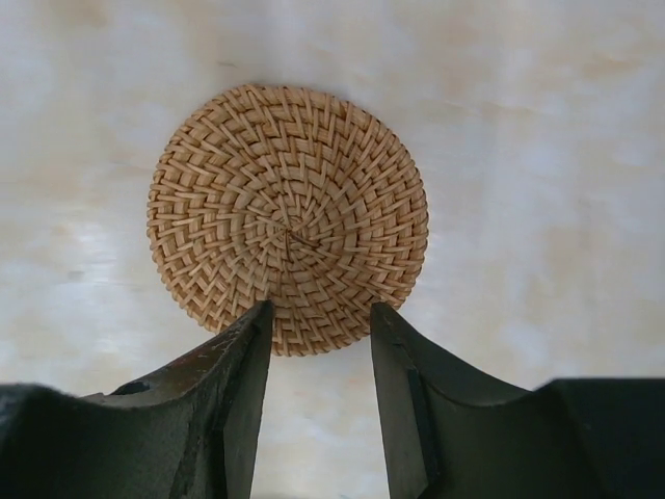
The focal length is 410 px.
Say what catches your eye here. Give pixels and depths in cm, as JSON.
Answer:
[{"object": "woven coaster", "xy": [286, 218], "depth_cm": 13.7}]

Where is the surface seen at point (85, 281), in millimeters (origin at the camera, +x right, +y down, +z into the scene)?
(-91, 10, 149)

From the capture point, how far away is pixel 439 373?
0.267 feet

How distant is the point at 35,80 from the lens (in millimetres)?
129

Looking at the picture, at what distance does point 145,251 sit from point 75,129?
4.6 cm

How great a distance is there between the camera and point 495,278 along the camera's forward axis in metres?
0.156

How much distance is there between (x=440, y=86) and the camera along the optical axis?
135mm

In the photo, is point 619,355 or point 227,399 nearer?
point 227,399

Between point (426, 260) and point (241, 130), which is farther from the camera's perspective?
point (426, 260)

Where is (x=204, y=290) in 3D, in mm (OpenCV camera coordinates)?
(-45, 13, 142)

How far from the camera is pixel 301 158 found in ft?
0.435

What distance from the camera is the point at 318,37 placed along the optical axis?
129 mm

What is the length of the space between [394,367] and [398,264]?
0.054 metres

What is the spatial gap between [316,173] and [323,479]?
0.136 meters

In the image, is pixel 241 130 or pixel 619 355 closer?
pixel 241 130

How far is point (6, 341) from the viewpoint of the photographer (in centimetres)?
15.4

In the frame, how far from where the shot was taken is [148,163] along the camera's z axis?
0.138 metres

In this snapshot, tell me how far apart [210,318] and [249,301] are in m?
0.016
